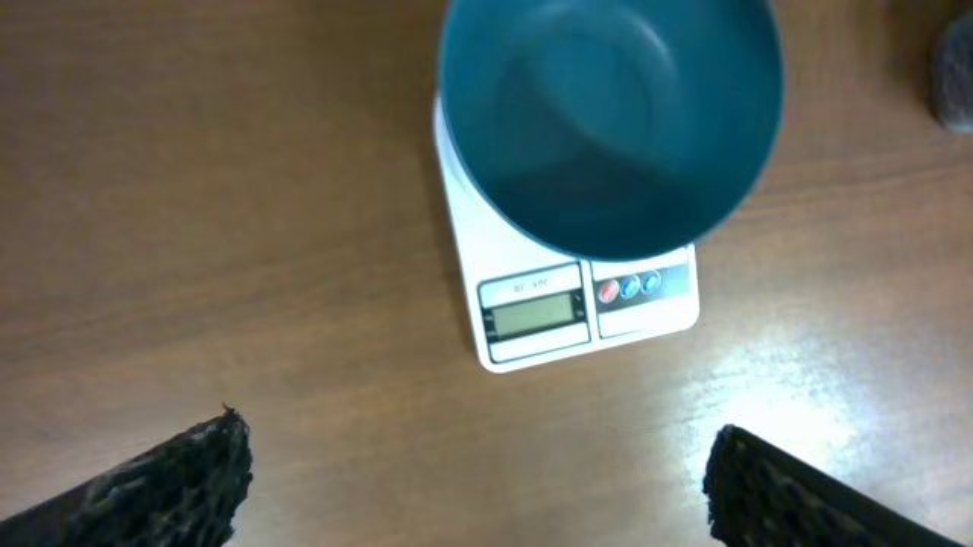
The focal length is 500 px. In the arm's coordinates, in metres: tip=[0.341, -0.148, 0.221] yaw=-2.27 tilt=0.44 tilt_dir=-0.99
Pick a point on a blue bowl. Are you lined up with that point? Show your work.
Blue bowl: pixel (613, 96)
Spot straight below the gripper: (438, 311)
Gap right in the image ≈ 0.101 m
Gap up in the image ≈ 0.132 m
Image right, in the arm's axes = (cos(yaw), sin(yaw)) = (cos(-2.27), sin(-2.27)) = (-0.644, -0.765)
Image up, in the arm's axes = (-sin(yaw), cos(yaw)) = (0.765, -0.644)
Move = gap right × image right + gap up × image up = 0.101 × (-0.644, -0.765) + 0.132 × (0.765, -0.644) = (0.036, -0.162) m
Goal = tip + move = (0.341, -0.148) + (0.036, -0.162) = (0.377, -0.310) m
Length of the move = √(0.036² + (-0.162)²) = 0.166 m
Lined up (within 0.02 m)? 0.166 ≥ 0.02, so no
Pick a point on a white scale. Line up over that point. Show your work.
White scale: pixel (558, 306)
Spot straight below the gripper: (438, 311)
Gap right in the image ≈ 0.076 m
Gap up in the image ≈ 0.005 m
Image right, in the arm's axes = (cos(yaw), sin(yaw)) = (cos(-2.27), sin(-2.27)) = (-0.644, -0.765)
Image up, in the arm's axes = (-sin(yaw), cos(yaw)) = (0.765, -0.644)
Move = gap right × image right + gap up × image up = 0.076 × (-0.644, -0.765) + 0.005 × (0.765, -0.644) = (-0.045, -0.061) m
Goal = tip + move = (0.341, -0.148) + (-0.045, -0.061) = (0.296, -0.209) m
Length of the move = √((-0.045)² + (-0.061)²) = 0.076 m
Already lined up (within 0.02 m)? 0.076 ≥ 0.02, so no
